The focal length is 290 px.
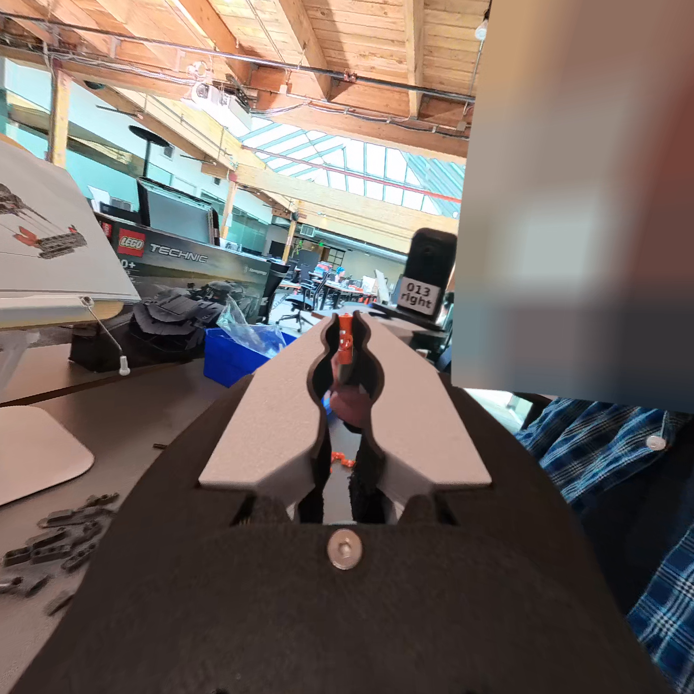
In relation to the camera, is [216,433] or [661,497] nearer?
[216,433]

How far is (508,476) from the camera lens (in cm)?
6.4

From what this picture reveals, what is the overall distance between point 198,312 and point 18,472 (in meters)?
0.405

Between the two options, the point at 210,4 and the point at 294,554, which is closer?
the point at 294,554

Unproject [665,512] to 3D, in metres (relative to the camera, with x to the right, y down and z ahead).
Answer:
(0.199, 0.104, 0.182)

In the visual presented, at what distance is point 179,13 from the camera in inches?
136.96

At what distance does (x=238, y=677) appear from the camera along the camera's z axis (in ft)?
0.122

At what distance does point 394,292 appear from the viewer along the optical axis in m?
4.864

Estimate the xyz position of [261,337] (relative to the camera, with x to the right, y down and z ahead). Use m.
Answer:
(-0.184, -0.021, 0.629)

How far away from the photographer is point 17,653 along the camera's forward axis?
18.4cm

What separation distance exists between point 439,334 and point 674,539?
7.16 inches

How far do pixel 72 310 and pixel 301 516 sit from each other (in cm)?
32.9

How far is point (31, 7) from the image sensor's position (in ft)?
13.836

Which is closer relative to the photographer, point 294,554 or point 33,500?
point 294,554

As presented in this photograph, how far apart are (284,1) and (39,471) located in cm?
407.8

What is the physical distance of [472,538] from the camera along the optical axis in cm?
5.1

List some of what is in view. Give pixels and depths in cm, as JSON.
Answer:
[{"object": "counter", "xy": [142, 409], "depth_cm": 45.1}]

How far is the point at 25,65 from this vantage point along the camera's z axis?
496.0 centimetres
